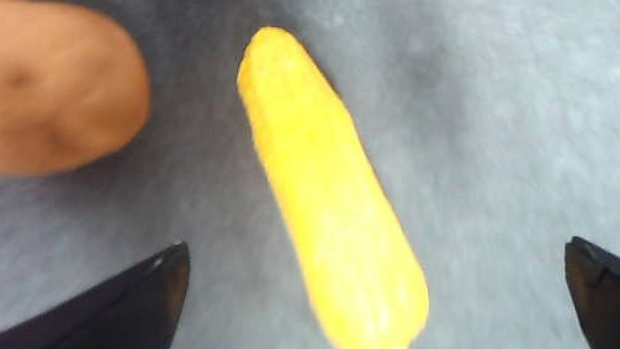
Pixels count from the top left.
[request] A cursor meant for the short yellow corn cob near 329,192 was placed on the oval orange-brown potato near 49,84 by mistake. Which direction, as seen in this photo, corrects it: left or right?
[reply] right
[request] If the photo is rotated 180 degrees, on which side of the oval orange-brown potato near 49,84 does the short yellow corn cob near 329,192 appear, right or left?
[reply] left
